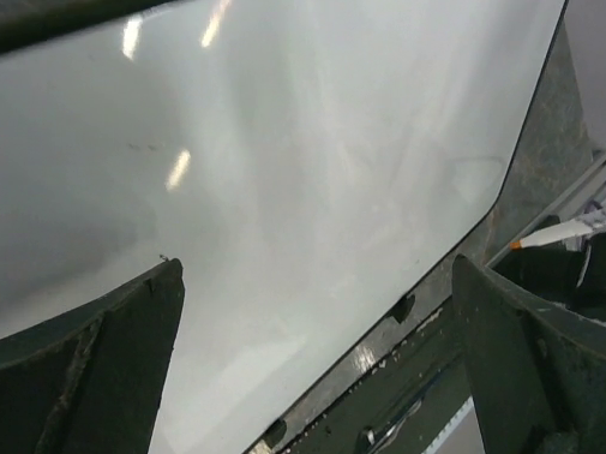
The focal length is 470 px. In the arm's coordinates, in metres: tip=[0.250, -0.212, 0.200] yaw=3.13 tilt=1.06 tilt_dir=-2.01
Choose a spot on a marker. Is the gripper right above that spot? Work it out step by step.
Marker: at (597, 221)
Spot straight below the gripper: (232, 258)
Offset right in the picture ~ 0.181 m
Offset up in the picture ~ 0.015 m
Picture right, in the arm's axes = (cos(yaw), sin(yaw)) = (cos(3.13), sin(3.13)) = (-1.000, 0.012)
Picture up, in the arm's axes = (-sin(yaw), cos(yaw)) = (-0.012, -1.000)
Move = offset right * picture right + offset up * picture up = 0.181 * (-1.000, 0.012) + 0.015 * (-0.012, -1.000) = (-0.181, -0.013) m
New position = tip + move = (0.250, -0.212) + (-0.181, -0.013) = (0.069, -0.225) m
Distance to move = sqrt((-0.181)**2 + (-0.013)**2) = 0.181 m
Lined up (within 0.02 m)? 0.181 >= 0.02, so no
